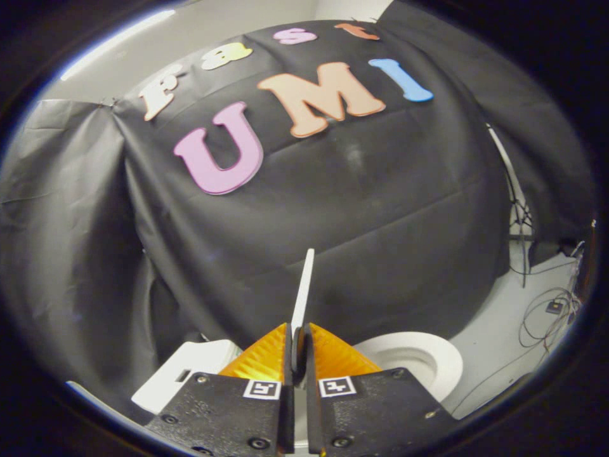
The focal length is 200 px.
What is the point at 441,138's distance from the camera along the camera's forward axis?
1.679 ft

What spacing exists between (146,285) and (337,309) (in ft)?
1.878

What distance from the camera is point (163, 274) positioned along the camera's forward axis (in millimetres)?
512

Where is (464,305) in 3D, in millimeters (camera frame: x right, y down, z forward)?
(646, 350, 570)

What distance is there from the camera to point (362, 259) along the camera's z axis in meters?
0.558

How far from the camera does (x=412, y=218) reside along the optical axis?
1.773 ft

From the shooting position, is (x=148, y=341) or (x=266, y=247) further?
(x=266, y=247)

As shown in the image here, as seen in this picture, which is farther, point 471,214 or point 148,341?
point 471,214

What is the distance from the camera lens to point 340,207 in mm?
550

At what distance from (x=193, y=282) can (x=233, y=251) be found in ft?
0.609

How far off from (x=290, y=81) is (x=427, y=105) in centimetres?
49.9

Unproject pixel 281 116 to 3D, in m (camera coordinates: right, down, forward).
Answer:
(-0.069, -0.396, 0.537)

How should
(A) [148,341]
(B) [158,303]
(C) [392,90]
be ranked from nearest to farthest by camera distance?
(A) [148,341], (B) [158,303], (C) [392,90]

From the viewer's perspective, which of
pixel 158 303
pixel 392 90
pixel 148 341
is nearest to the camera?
pixel 148 341

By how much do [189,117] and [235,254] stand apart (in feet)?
1.983

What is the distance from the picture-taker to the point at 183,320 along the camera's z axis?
45.9 centimetres

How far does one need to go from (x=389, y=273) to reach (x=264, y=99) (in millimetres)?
748

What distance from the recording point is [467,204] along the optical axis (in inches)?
20.70

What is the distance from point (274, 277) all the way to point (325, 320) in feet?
0.746

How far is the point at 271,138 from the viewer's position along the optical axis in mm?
546

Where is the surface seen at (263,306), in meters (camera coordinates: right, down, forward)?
(-0.127, 0.277, 0.586)

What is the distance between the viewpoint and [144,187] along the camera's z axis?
22.88 inches
